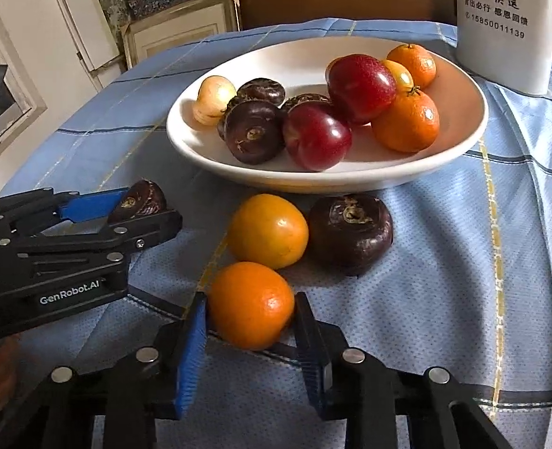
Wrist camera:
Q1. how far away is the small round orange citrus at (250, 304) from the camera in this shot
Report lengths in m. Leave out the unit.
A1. 0.105

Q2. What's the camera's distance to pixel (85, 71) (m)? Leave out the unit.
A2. 1.035

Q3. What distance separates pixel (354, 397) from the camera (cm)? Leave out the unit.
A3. 6.5

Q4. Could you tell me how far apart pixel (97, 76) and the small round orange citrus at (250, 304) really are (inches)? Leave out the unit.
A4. 60.1

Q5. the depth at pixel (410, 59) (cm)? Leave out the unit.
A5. 20.2

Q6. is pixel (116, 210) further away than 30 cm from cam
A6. No

